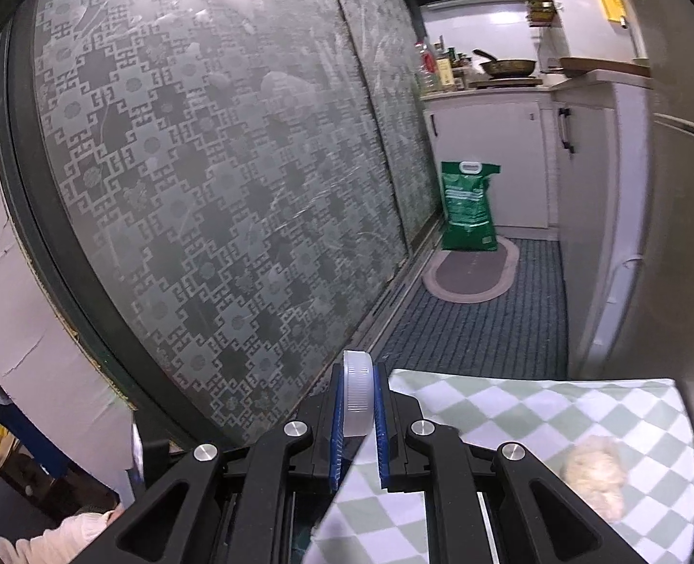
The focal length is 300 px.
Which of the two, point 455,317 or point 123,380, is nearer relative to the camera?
point 123,380

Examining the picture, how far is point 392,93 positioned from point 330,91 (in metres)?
0.47

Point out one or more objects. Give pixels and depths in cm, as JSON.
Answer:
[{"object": "white ribbed bottle cap", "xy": [358, 393], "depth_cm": 10.5}, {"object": "bench", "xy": [485, 92], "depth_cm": 96.4}, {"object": "pan", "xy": [510, 66], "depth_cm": 96.8}, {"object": "checked cloth", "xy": [552, 412], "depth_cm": 18.6}]

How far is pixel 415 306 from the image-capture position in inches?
42.31

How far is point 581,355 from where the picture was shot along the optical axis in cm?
49.3

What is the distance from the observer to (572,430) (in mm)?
166

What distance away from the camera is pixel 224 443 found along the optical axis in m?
0.49

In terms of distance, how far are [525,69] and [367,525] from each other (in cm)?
166.0

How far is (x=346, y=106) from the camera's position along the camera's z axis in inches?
29.33

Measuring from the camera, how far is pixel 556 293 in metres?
0.89

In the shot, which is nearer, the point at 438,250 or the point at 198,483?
the point at 198,483

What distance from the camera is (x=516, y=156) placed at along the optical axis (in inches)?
41.58

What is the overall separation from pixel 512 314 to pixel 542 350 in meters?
0.19

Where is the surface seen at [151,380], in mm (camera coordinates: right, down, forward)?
(-312, 151, 374)

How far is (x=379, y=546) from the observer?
144 millimetres

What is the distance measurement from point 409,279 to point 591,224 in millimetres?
731

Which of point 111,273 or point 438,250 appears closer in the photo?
point 111,273

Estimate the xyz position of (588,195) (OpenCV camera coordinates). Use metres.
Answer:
(0.535, -0.201, 0.475)
